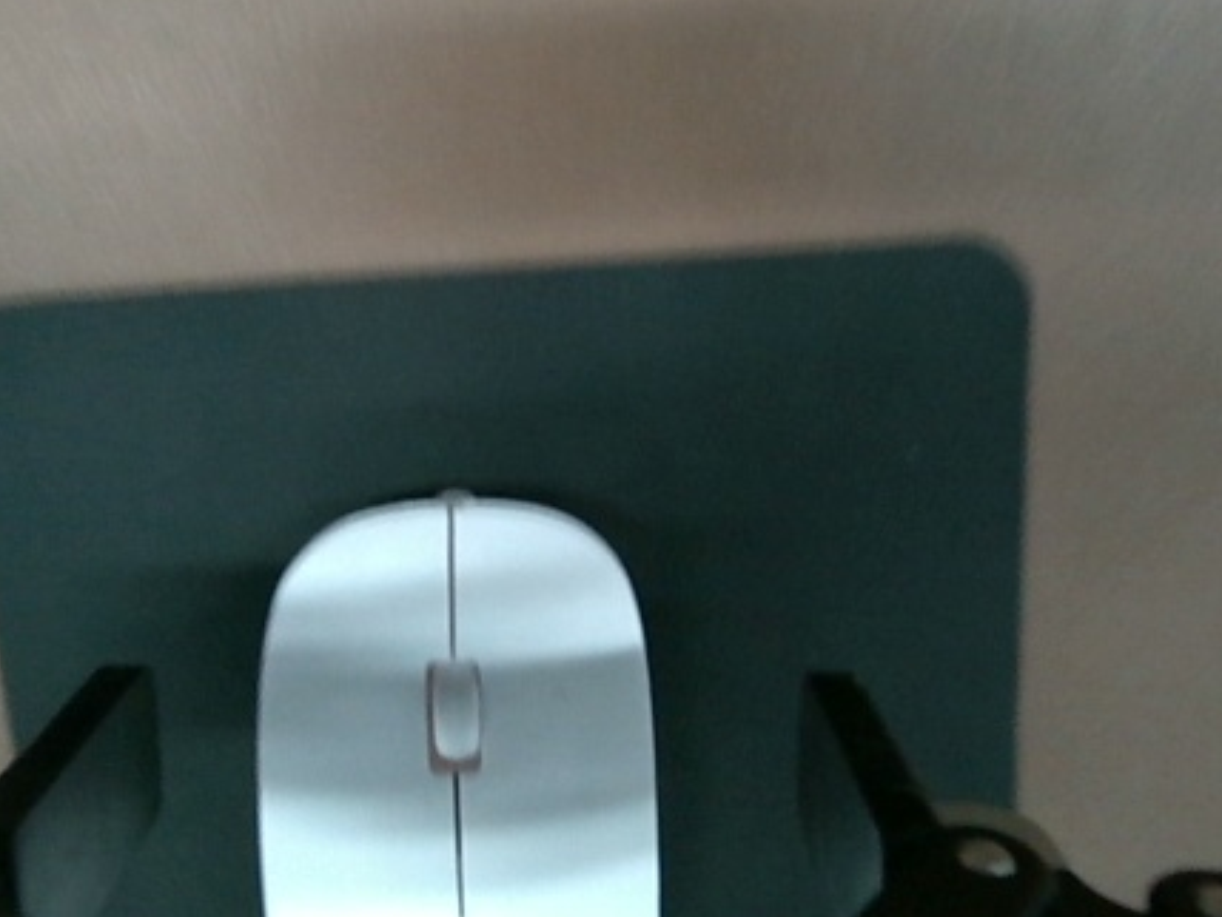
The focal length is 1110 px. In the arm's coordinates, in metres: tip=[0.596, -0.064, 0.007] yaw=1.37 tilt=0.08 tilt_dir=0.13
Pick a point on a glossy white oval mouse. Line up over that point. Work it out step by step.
Glossy white oval mouse: at (454, 747)
Spot straight below the gripper: (478, 734)
Offset right in the image: about -0.002 m
Offset up in the image: about 0.005 m
Image right, in the arm's axes = (cos(yaw), sin(yaw)) = (cos(1.37), sin(1.37)) = (0.199, 0.980)
Image up, in the arm's axes = (-sin(yaw), cos(yaw)) = (-0.980, 0.199)
Move = offset right * image right + offset up * image up = -0.002 * (0.199, 0.980) + 0.005 * (-0.980, 0.199) = (-0.005, -0.001) m
Target = tip + move = (0.596, -0.064) + (-0.005, -0.001) = (0.591, -0.065) m
Length of the move = sqrt((-0.005)^2 + (-0.001)^2) = 0.005 m
Lined up already (within 0.02 m)? 0.005 < 0.02, so yes
